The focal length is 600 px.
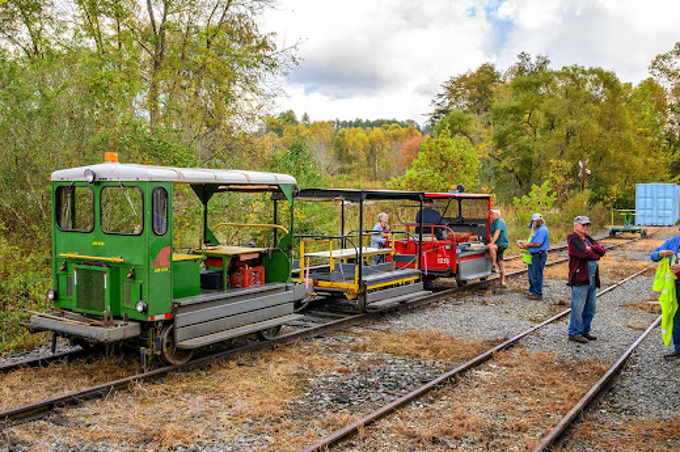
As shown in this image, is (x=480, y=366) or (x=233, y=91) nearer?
(x=480, y=366)

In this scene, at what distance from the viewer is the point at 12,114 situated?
1079cm

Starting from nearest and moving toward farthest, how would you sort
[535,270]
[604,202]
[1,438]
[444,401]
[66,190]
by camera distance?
[1,438] < [444,401] < [66,190] < [535,270] < [604,202]

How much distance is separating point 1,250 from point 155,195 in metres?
4.82

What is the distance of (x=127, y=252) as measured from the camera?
7.07 meters

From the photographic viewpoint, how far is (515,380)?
7393 millimetres

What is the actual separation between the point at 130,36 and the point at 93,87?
3493mm

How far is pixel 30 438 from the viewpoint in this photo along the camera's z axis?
5.30 m

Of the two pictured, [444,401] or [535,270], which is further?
[535,270]

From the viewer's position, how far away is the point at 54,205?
7.71m

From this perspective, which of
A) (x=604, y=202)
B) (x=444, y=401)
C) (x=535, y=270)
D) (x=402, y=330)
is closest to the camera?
(x=444, y=401)

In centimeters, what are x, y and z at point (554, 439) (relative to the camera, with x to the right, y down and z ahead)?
(196, 195, 546)

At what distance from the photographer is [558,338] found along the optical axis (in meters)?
9.60

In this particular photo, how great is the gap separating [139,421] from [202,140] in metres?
11.3

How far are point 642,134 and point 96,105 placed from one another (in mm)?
47792

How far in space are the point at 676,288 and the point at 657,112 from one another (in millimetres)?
53095

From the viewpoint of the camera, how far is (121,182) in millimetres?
6995

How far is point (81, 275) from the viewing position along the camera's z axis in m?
7.40

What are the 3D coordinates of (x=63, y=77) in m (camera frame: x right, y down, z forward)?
(-5.52, -2.95, 11.88)

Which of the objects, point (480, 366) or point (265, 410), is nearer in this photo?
point (265, 410)

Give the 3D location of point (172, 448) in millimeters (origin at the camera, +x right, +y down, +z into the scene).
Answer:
(-1481, 1966, 5214)

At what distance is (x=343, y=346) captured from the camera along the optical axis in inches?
352

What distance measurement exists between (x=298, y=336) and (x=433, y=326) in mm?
2551
